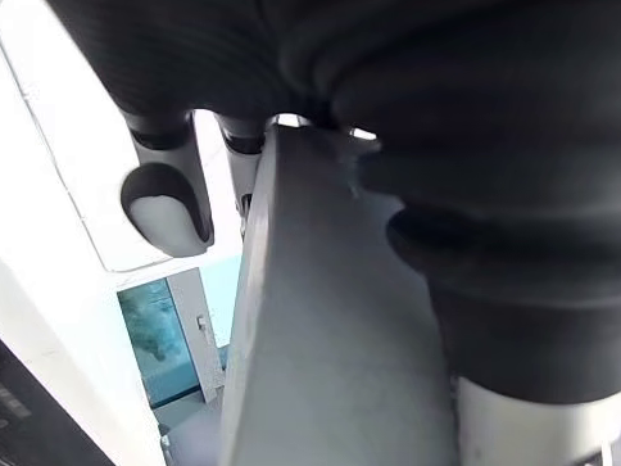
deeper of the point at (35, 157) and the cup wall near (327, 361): the point at (35, 157)
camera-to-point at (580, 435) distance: 0.06 m
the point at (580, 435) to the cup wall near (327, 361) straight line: 0.05 m
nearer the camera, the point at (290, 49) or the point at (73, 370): the point at (290, 49)
